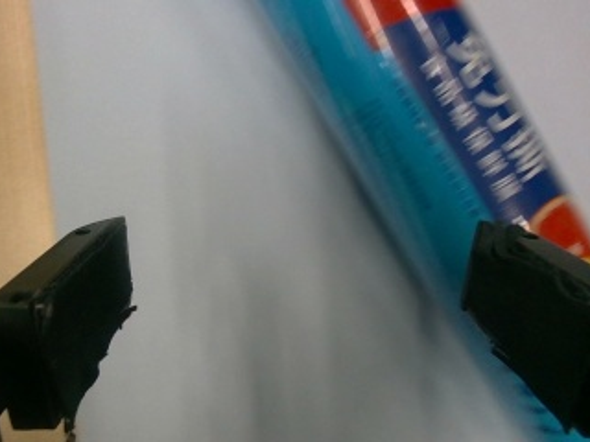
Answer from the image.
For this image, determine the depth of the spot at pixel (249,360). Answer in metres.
0.181 metres
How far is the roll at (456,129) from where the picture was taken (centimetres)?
13.1 centimetres
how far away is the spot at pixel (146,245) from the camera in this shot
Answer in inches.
6.7 inches
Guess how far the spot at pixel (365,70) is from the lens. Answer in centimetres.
13.2 centimetres
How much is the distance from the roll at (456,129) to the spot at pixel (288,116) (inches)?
3.0 inches
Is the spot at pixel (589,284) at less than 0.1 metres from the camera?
Yes
